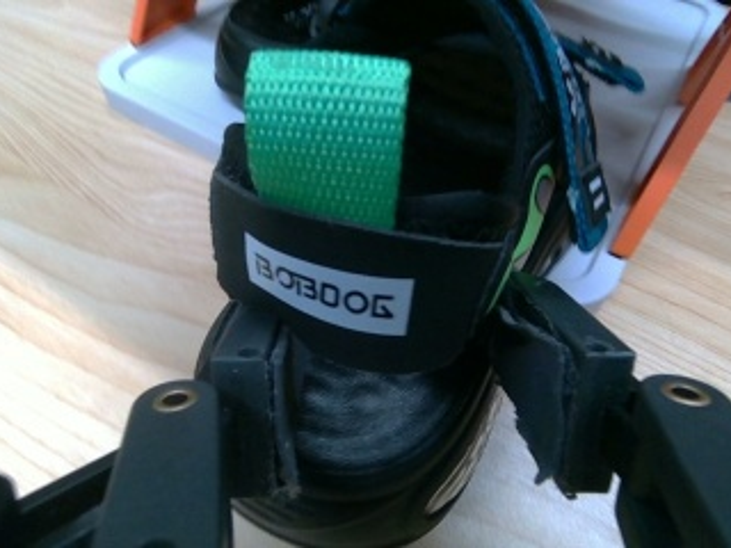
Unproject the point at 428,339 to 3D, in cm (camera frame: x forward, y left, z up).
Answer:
(7.9, -1.0, -1.0)

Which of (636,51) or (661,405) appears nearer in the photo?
(661,405)

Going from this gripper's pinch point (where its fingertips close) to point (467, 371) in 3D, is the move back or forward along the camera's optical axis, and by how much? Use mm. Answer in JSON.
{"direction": "back", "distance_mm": 22}

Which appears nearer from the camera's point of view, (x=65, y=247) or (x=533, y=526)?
(x=533, y=526)

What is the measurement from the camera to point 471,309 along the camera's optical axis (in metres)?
0.078

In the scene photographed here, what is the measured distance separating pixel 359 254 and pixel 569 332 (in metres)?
0.034

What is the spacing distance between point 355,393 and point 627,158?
0.173 m

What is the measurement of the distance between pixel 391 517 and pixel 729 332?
146 mm

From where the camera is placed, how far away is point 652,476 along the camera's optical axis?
62 millimetres

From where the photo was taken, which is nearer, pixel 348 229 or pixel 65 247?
pixel 348 229

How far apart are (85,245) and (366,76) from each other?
6.03 inches

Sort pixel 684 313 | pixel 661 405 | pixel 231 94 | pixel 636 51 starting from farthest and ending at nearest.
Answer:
pixel 636 51 → pixel 231 94 → pixel 684 313 → pixel 661 405

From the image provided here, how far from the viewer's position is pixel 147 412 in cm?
6.3

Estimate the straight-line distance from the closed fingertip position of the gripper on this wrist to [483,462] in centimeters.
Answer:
5.9

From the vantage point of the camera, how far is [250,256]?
8.0 centimetres

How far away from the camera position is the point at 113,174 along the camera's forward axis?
0.667ft

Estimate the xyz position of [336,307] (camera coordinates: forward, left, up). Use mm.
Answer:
(77, 4, -5)

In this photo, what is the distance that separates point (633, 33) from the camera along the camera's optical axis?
0.271 m

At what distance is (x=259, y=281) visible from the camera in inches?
3.21

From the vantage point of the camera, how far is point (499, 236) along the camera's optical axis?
7.4cm

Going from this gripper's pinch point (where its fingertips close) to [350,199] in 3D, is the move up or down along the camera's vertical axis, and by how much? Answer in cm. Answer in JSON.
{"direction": "up", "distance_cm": 1.7}

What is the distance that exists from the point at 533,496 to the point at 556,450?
0.230ft

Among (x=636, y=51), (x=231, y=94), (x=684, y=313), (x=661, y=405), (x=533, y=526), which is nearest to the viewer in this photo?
(x=661, y=405)

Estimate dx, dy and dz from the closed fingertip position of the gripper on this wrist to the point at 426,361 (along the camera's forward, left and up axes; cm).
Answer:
(-3.1, -0.2, -0.8)

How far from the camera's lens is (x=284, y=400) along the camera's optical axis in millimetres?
74

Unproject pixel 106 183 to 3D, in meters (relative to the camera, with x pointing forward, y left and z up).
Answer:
(0.200, 0.105, 0.037)

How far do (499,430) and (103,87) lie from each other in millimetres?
220
